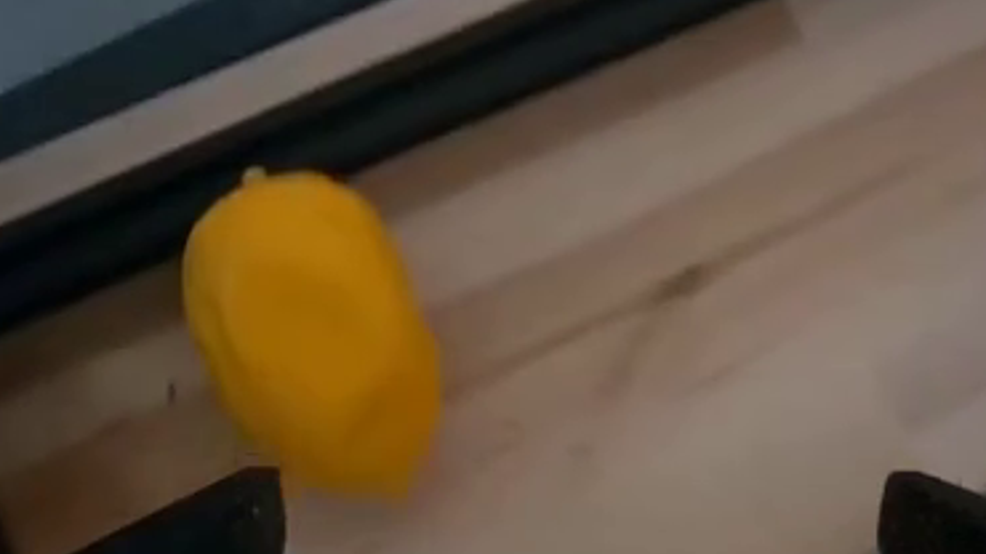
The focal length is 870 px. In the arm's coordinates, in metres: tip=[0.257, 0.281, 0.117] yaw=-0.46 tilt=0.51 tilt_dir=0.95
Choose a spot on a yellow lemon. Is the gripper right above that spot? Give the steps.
Yellow lemon: pixel (313, 366)
Spot straight below the gripper: (520, 509)
Gap right in the picture ~ -0.049 m
Gap up in the picture ~ 0.031 m
Picture right, in the arm's axes = (cos(yaw), sin(yaw)) = (cos(-0.46), sin(-0.46)) = (0.896, -0.444)
Picture up, in the arm's axes = (-sin(yaw), cos(yaw)) = (0.444, 0.896)
Move = gap right * picture right + gap up * picture up = -0.049 * (0.896, -0.444) + 0.031 * (0.444, 0.896) = (-0.030, 0.050) m
New position = tip + move = (0.257, 0.281) + (-0.030, 0.050) = (0.227, 0.331) m
Length of the move = sqrt((-0.030)**2 + 0.050**2) = 0.058 m
Lined up (within 0.02 m)? 0.058 >= 0.02, so no
